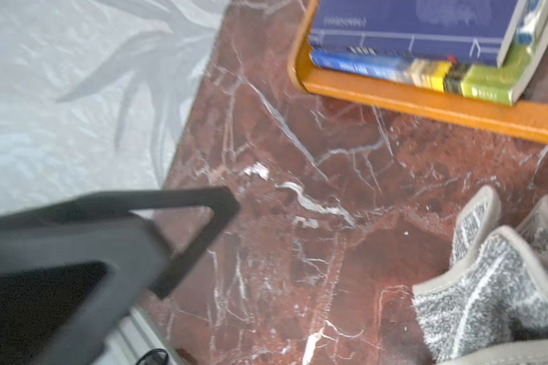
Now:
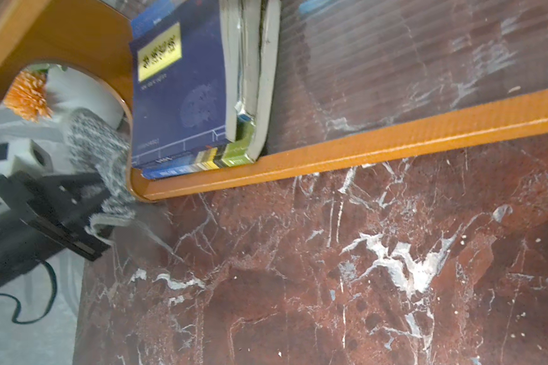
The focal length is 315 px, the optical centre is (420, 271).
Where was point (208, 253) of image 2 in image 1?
[369, 186]
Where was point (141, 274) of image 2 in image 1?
[261, 170]
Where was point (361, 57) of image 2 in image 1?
out of view
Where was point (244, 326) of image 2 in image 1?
[405, 298]
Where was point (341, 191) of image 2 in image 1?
out of view
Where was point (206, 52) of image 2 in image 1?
out of view
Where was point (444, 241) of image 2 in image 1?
out of view
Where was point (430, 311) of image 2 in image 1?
out of view
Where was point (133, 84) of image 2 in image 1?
out of view
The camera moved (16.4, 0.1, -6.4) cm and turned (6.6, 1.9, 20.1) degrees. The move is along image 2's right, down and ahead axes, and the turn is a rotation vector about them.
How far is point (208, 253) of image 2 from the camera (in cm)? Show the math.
Same point in image 1: (369, 186)
Lens distortion: small, but non-square pixels can throw off triangulation
Depth by eye ~ 34.8 cm
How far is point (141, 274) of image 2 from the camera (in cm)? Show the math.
Same point in image 1: (261, 170)
Lens distortion: small, but non-square pixels can throw off triangulation
Depth by eye ~ 42.3 cm
